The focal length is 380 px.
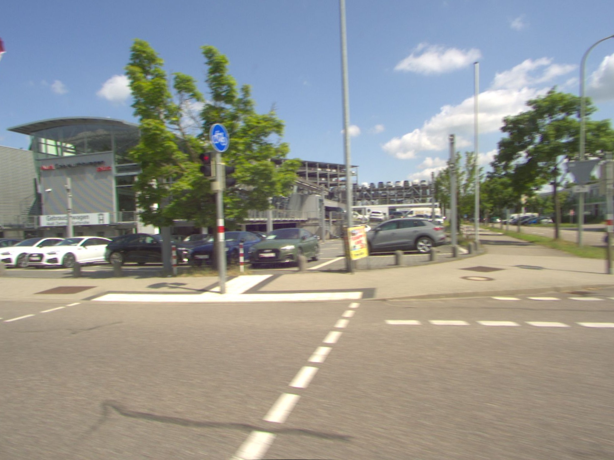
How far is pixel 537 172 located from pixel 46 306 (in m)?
23.4

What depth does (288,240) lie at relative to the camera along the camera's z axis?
13592mm

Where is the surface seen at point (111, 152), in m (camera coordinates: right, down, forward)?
(-18.00, -6.86, 34.02)

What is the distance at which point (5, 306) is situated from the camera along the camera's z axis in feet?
25.3

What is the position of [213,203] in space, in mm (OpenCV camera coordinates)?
(-3015, -825, 12056)

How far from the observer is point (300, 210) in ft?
175

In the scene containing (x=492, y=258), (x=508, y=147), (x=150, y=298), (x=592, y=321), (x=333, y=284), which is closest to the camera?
(x=592, y=321)

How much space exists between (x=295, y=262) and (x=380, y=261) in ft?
11.2

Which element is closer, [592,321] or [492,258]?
[592,321]

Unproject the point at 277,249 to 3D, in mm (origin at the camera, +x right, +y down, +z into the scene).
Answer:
(-1035, 637, 12889)

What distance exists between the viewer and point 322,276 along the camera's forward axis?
10.3 metres

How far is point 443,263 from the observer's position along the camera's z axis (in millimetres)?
13004

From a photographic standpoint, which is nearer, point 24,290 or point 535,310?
point 535,310

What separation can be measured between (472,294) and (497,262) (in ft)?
20.9

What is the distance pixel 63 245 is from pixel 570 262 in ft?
67.2

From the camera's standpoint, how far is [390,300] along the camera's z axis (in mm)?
7709

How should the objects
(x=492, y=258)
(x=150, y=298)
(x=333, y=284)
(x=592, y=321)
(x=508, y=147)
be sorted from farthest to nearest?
(x=508, y=147), (x=492, y=258), (x=333, y=284), (x=150, y=298), (x=592, y=321)

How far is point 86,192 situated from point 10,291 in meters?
28.9

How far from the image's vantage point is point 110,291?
9.25 m

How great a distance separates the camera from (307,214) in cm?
5188

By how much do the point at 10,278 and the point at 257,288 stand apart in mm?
8779

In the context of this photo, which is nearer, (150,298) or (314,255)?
(150,298)

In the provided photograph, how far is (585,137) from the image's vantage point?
61.0 feet
